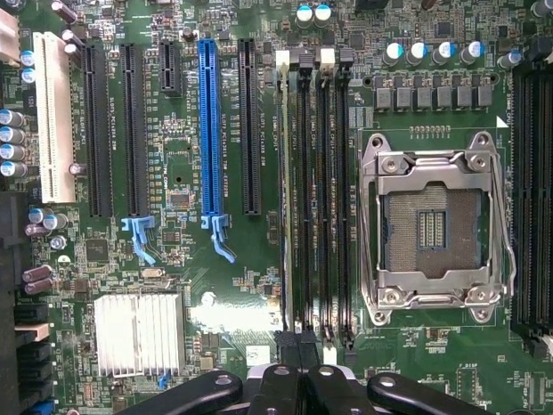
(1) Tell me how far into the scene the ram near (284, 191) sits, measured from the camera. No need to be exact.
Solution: roughly 19 centimetres
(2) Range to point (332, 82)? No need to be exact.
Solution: roughly 18 centimetres
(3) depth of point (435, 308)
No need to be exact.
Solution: roughly 19 centimetres
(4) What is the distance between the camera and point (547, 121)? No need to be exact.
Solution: roughly 18 centimetres
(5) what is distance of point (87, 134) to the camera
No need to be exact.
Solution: roughly 19 centimetres
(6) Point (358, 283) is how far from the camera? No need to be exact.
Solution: roughly 19 centimetres
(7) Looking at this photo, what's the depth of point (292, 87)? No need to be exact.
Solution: roughly 19 centimetres
